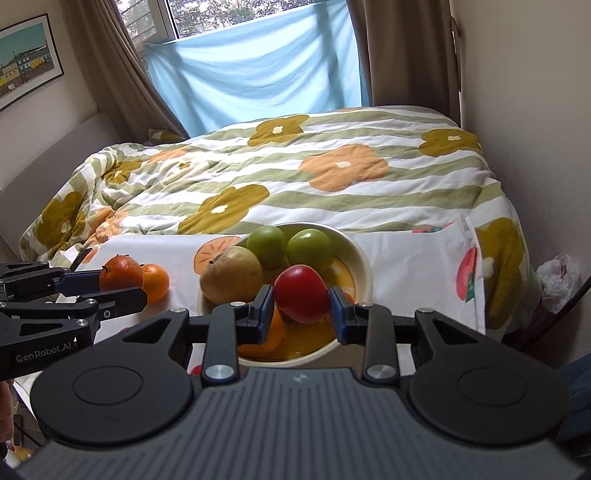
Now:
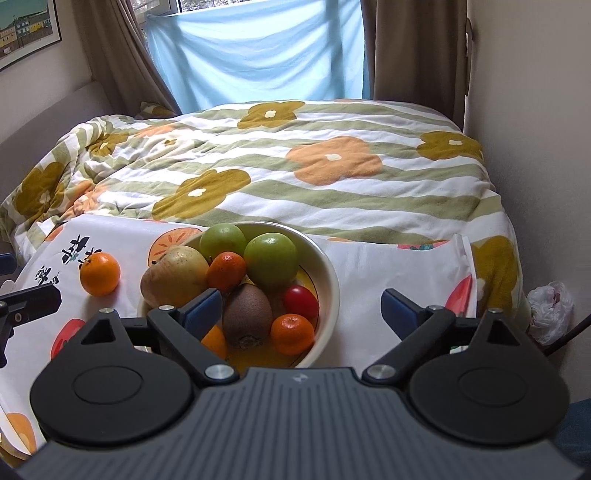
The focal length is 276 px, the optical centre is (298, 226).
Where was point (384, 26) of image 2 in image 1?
[374, 34]
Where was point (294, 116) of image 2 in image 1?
[300, 130]
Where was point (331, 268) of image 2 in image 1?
[362, 253]
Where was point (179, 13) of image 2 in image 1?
[177, 40]
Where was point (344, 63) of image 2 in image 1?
[340, 74]
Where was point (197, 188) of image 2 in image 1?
[219, 205]
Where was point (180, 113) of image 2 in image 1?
[188, 136]
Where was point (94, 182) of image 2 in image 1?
[114, 208]
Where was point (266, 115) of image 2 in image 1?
[274, 131]
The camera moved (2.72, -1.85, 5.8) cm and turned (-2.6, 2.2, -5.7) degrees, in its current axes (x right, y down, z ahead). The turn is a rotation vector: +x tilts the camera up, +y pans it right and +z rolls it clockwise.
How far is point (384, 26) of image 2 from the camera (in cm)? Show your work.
In image 1: (374, 34)
Lens distortion: too large to triangulate
Depth by eye: about 95.1 cm
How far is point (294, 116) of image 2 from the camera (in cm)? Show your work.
In image 1: (300, 130)
Lens distortion: too large to triangulate
Depth by eye: about 105.6 cm
